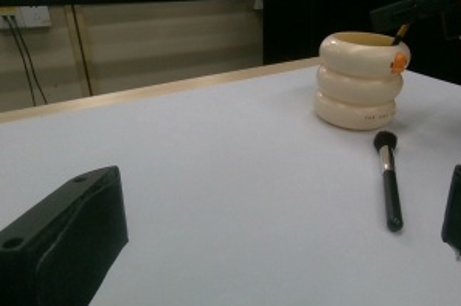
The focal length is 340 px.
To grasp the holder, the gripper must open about 3.7 in.
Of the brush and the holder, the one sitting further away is the holder.
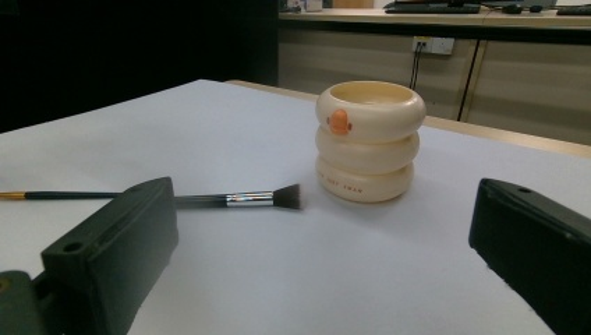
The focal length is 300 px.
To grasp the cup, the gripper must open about 3.8 in.
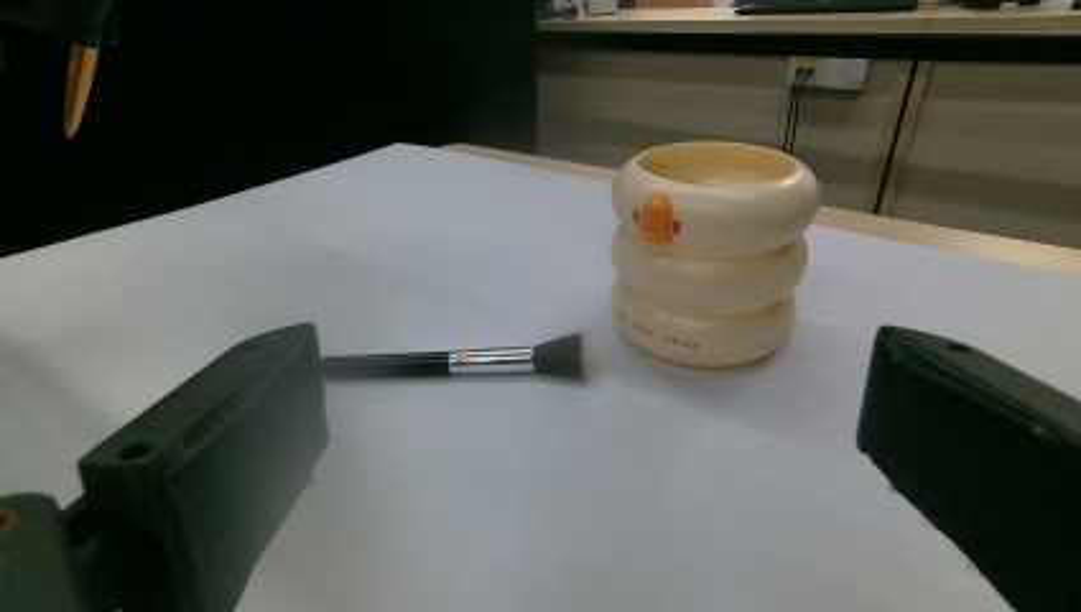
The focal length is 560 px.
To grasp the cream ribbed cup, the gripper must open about 3.7 in.
